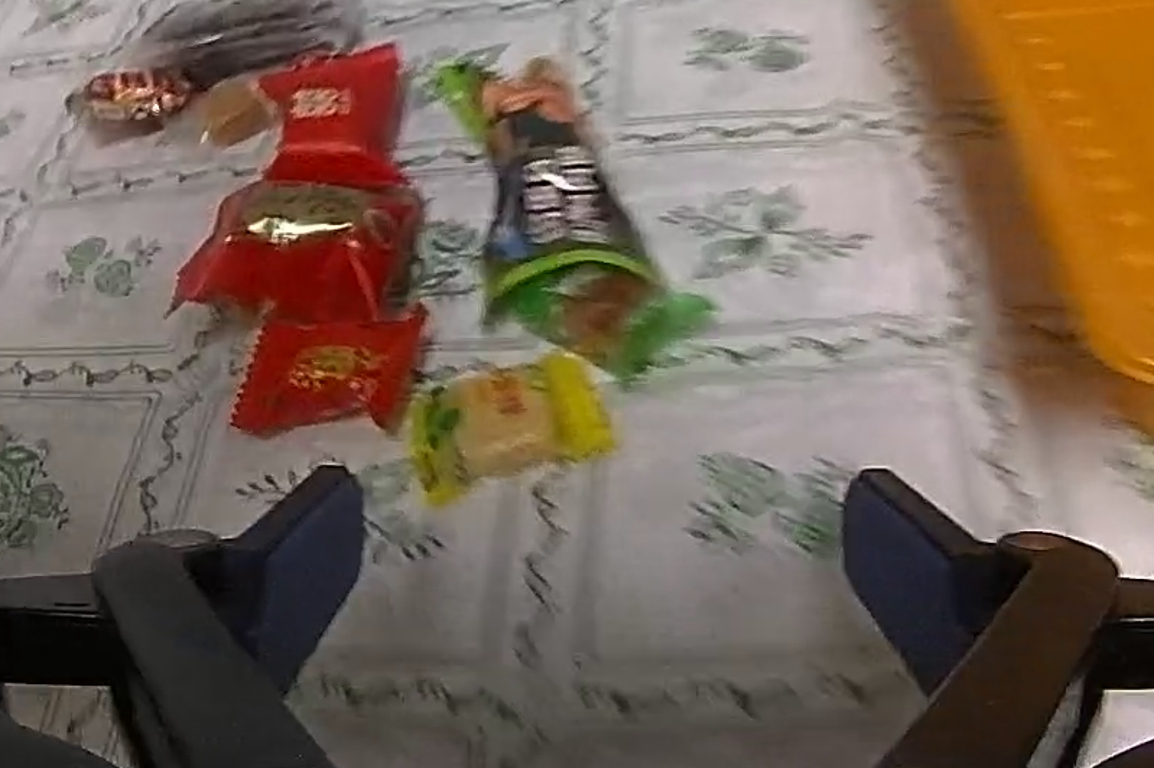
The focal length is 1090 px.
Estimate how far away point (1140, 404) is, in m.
0.209
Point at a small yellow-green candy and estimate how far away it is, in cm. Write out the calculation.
Position in the image: (509, 426)
Edge pixels: (407, 453), (601, 392)
Span in the image = √((601 − 407)² + (453 − 392)²) = 203 px
Physical span ≈ 4.8 cm
Depth = focal length × physical span / span in the image = 1090 × 4.8 / 203 = 25.8 cm
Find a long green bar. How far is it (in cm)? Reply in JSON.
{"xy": [569, 211], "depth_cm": 28.3}
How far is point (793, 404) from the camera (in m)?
0.245
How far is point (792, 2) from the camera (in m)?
0.371
